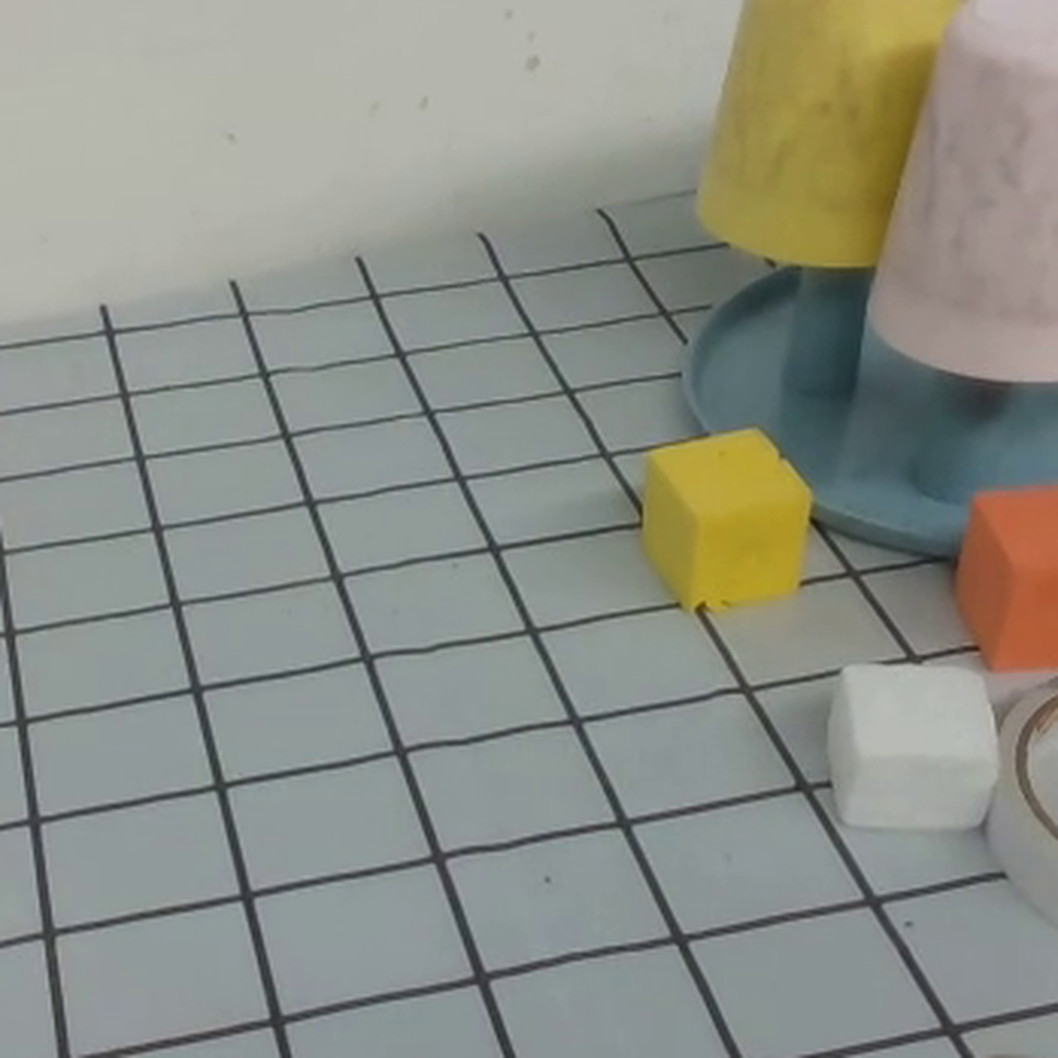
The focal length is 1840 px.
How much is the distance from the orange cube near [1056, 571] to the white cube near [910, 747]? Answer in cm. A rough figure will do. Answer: about 8 centimetres
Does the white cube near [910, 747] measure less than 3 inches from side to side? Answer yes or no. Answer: yes
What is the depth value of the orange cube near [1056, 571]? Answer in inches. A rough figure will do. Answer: about 19 inches
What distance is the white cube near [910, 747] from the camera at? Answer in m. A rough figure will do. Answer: about 0.44 metres
